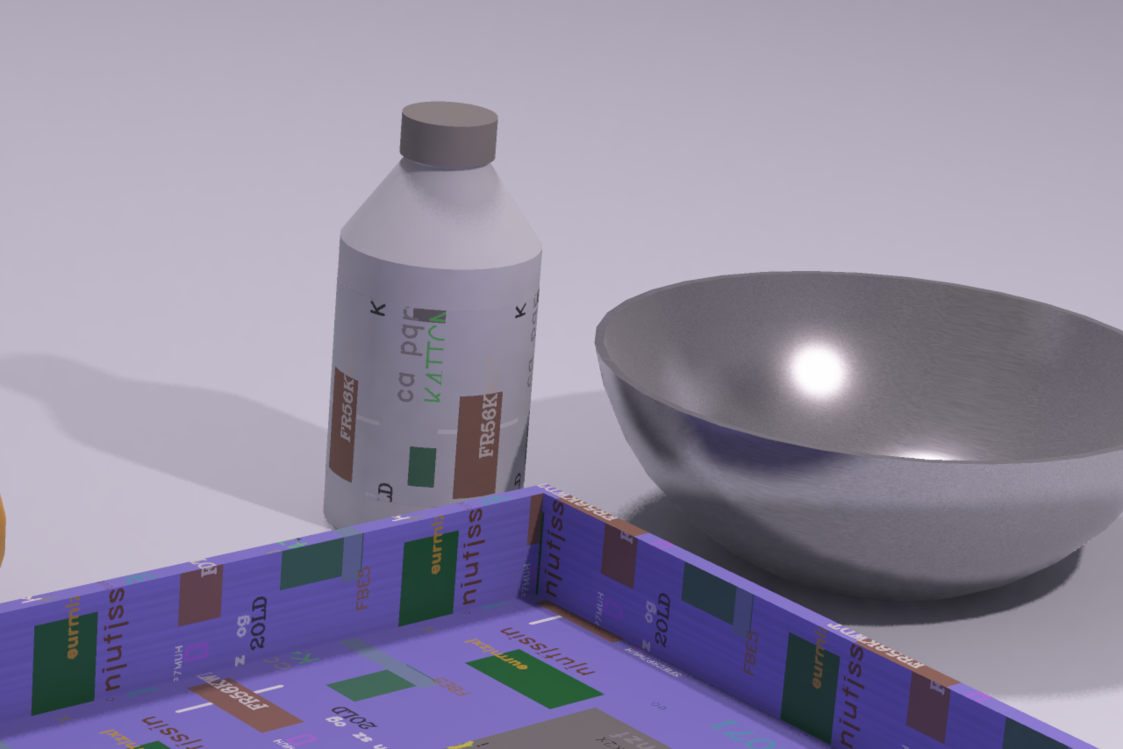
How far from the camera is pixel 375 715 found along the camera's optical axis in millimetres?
1083

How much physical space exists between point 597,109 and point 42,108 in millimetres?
253

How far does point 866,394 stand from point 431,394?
179mm

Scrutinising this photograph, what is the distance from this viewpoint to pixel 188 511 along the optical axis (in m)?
1.23

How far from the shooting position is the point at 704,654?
3.686ft

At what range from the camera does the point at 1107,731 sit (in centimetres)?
112.0

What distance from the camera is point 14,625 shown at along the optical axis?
41.41 inches

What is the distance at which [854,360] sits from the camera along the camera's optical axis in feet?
4.30

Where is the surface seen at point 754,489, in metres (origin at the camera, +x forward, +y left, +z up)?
(1.158, -0.058, -0.035)

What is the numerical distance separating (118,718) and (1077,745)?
10.35 inches

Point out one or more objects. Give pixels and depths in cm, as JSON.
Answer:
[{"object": "bowl", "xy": [877, 400], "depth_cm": 130.6}]

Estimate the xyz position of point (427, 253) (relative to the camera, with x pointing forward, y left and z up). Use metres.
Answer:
(1.187, 0.041, 0.037)

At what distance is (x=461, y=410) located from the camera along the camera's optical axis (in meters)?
1.20

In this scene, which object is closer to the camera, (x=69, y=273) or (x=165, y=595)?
(x=165, y=595)

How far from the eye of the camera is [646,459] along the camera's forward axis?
1196mm

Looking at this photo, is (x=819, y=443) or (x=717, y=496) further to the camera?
(x=819, y=443)

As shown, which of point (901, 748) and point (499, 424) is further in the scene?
point (499, 424)

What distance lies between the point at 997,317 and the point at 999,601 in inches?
5.03
